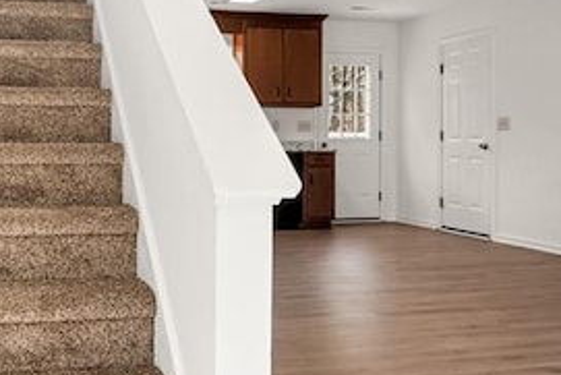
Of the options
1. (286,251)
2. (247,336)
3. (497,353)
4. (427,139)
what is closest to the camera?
(247,336)

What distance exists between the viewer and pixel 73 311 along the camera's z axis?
2059mm

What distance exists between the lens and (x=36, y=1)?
3.31 m

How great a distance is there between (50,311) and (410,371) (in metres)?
1.96

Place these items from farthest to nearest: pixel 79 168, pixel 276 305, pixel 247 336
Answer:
pixel 276 305
pixel 79 168
pixel 247 336

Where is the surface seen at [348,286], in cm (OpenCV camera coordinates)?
(44, 65, 543)

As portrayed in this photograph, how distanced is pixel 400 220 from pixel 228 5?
333cm

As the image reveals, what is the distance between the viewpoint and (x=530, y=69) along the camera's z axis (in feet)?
24.7

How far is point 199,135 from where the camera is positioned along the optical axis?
69.6 inches

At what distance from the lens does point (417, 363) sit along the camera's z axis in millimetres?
3696

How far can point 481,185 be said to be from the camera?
828cm

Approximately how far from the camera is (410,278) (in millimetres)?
5825

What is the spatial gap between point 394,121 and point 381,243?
2465 millimetres

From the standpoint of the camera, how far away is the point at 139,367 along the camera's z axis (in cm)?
212

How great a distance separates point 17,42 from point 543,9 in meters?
5.62

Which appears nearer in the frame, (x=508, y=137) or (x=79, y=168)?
(x=79, y=168)

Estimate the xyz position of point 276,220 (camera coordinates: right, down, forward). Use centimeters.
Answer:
(-6, 34, 856)

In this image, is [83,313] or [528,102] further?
[528,102]

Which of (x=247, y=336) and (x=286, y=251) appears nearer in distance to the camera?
(x=247, y=336)

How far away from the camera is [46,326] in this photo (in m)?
2.04

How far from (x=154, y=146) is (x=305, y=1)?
244 inches

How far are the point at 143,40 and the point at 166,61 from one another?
34 cm

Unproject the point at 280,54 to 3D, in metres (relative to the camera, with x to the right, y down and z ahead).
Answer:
(-0.01, -1.46, 8.71)
